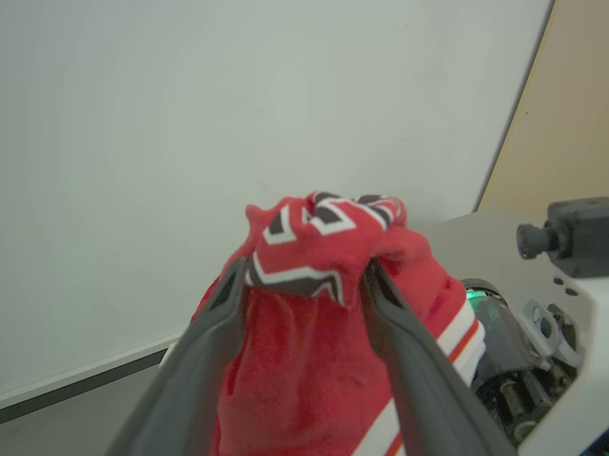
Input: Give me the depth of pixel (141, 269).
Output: 0.615 m
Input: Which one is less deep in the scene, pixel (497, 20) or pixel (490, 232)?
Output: Pixel (490, 232)
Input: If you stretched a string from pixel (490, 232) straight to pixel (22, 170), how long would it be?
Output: 1.017 m
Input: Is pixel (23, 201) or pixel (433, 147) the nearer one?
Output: Pixel (23, 201)
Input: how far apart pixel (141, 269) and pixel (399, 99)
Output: 0.857 m
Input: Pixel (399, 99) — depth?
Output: 0.962 m
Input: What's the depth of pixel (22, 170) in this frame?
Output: 0.440 m
